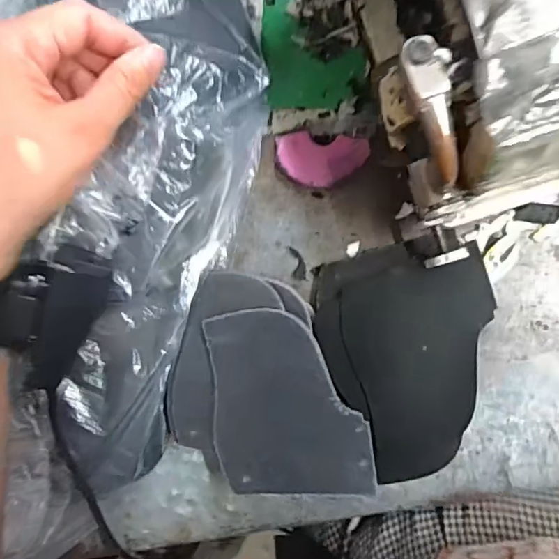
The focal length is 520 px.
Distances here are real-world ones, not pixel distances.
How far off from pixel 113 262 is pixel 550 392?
10.75 inches

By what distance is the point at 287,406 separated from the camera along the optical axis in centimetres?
31.6

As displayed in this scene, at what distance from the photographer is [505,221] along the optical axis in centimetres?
32.5

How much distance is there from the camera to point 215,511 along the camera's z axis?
13.55 inches

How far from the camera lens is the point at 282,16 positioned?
0.34 meters

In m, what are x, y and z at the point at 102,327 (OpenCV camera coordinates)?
(-0.105, 0.028, 0.309)

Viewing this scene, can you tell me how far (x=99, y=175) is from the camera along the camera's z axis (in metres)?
0.27

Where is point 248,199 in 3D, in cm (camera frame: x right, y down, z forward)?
(-2.0, -5.2, 33.9)

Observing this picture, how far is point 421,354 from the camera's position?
0.31 meters

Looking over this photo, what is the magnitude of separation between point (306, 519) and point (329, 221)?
0.20 m

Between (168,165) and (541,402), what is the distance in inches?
10.40

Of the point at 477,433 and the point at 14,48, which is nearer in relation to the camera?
the point at 14,48

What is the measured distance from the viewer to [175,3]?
28.9cm

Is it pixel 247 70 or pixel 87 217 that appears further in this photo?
pixel 247 70

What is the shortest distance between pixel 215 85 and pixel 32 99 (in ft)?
0.41

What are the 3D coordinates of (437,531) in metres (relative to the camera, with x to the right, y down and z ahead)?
(0.101, 0.161, 0.332)

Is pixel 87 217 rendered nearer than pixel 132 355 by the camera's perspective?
Yes

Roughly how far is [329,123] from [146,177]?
0.442ft

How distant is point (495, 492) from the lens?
0.33 meters

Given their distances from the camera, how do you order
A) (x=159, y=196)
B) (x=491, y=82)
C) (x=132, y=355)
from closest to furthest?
(x=491, y=82), (x=159, y=196), (x=132, y=355)

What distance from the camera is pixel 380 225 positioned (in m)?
0.34

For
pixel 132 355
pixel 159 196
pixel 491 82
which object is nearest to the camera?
pixel 491 82

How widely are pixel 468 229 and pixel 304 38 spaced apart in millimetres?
162
